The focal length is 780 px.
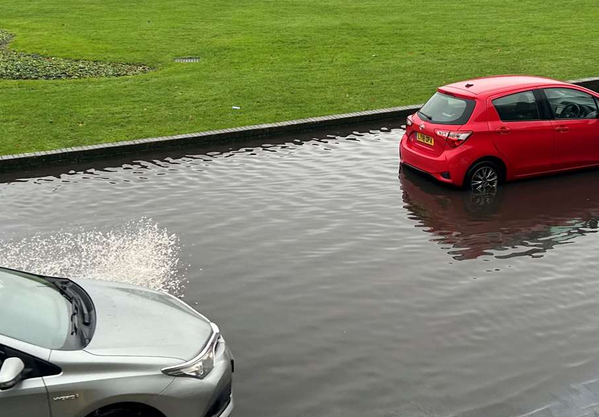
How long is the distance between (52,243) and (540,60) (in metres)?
13.4

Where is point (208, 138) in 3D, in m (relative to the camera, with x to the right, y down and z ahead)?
(-1.61, -1.24, 13.85)

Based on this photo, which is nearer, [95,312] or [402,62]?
[95,312]

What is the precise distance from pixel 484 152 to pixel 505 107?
0.73 meters

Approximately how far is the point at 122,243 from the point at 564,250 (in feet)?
18.3

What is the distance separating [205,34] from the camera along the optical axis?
74.3ft

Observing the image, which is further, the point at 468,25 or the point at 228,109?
the point at 468,25

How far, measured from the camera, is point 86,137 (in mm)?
13675

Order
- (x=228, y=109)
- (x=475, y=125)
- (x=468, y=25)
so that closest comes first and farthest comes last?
(x=475, y=125), (x=228, y=109), (x=468, y=25)

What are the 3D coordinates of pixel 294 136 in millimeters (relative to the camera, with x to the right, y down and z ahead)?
(-83, -1336, 14451)

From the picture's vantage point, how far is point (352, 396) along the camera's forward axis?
22.2 feet

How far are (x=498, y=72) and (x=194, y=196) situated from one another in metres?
8.99

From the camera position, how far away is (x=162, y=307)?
6683mm

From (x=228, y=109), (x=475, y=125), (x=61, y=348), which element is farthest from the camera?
(x=228, y=109)

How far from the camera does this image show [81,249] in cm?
973

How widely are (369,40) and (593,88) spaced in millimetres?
6812

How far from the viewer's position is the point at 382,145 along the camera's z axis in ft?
45.9

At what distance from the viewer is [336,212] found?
1092cm

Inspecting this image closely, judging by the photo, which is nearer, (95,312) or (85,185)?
(95,312)

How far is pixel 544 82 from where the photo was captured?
1181cm

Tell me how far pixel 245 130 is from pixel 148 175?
232 centimetres

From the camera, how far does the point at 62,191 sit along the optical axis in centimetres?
1190

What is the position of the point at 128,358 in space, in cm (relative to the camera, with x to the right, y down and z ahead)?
(-125, 110, 570)
